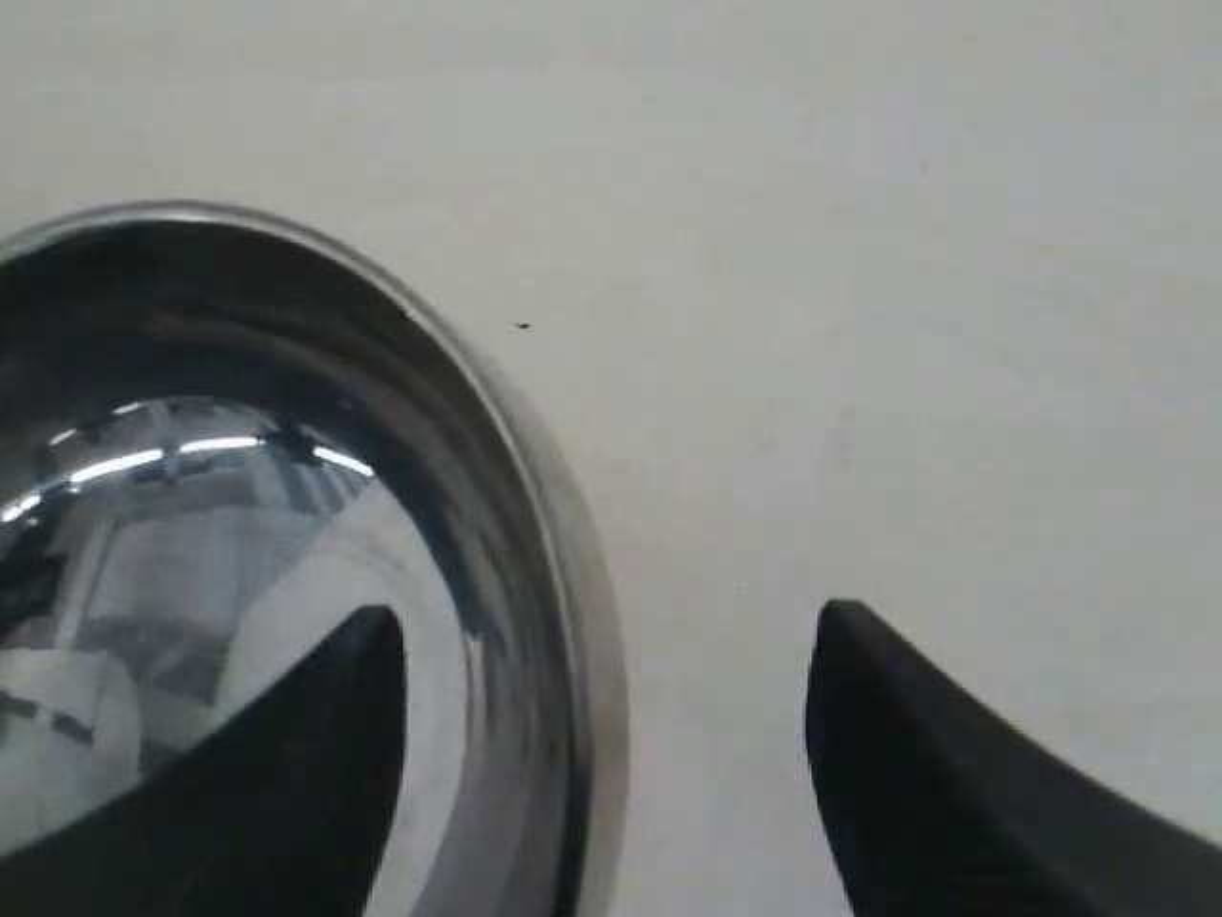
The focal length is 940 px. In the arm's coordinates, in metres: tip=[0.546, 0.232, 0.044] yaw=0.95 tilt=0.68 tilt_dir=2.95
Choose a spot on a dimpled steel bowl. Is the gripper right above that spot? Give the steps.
Dimpled steel bowl: at (256, 449)
Spot straight below the gripper: (680, 667)
Offset right in the image ≈ -0.083 m
Offset up in the image ≈ 0.040 m
Image right, in the arm's axes = (cos(yaw), sin(yaw)) = (cos(0.95), sin(0.95)) = (0.582, 0.813)
Image up, in the arm's axes = (-sin(yaw), cos(yaw)) = (-0.813, 0.582)
Move = offset right × image right + offset up × image up = -0.083 × (0.582, 0.813) + 0.040 × (-0.813, 0.582) = (-0.081, -0.044) m
Target = tip + move = (0.546, 0.232) + (-0.081, -0.044) = (0.465, 0.188) m
Distance to move = √((-0.081)² + (-0.044)²) = 0.092 m
Lined up (within 0.02 m)? 0.092 ≥ 0.02, so no
